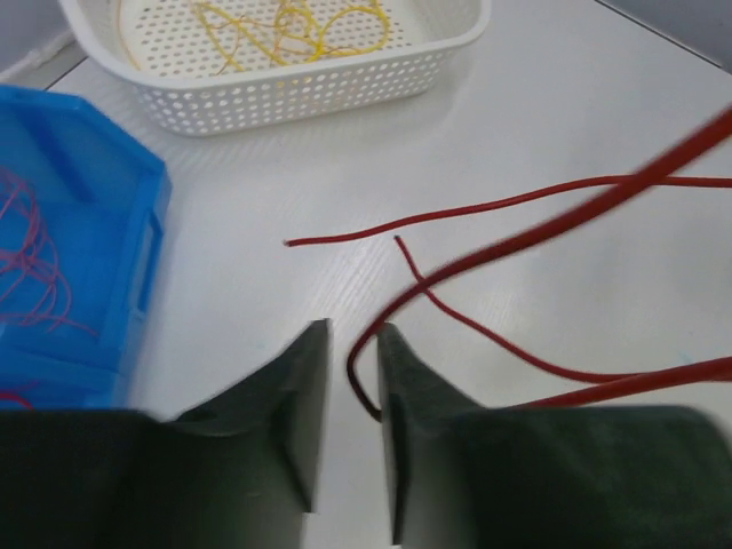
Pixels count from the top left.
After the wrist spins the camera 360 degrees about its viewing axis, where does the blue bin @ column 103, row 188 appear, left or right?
left
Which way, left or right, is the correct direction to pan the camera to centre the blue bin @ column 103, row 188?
left
